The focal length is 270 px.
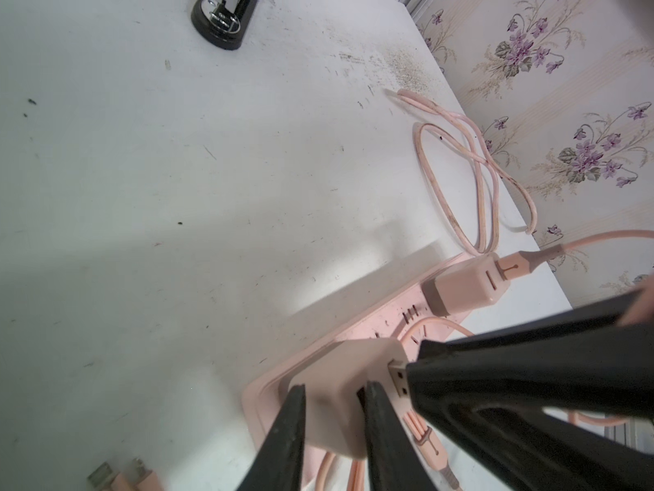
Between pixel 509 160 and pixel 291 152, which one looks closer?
pixel 291 152

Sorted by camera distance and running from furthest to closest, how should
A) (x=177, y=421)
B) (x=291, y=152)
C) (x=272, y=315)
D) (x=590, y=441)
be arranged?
(x=291, y=152), (x=272, y=315), (x=177, y=421), (x=590, y=441)

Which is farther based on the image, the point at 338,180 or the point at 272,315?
the point at 338,180

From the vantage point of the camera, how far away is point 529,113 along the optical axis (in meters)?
0.48

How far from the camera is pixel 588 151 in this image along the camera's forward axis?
447 mm

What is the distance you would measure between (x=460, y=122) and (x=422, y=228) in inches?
11.19

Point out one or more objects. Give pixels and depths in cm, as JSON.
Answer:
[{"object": "black stapler", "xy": [222, 21], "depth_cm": 21.0}]

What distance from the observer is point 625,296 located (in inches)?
2.68

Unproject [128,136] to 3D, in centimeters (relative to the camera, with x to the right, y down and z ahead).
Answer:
(-10.8, -5.6, 15.4)

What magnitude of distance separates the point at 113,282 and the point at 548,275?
0.57 m

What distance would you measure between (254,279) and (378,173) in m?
0.17

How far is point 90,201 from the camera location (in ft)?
0.44

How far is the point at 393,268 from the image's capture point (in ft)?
0.78

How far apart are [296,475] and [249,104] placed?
0.700ft

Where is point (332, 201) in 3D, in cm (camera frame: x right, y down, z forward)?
(0.5, -3.3, 22.3)

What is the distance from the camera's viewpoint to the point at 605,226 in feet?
1.50

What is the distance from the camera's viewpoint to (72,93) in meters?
0.15

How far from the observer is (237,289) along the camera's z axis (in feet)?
0.52
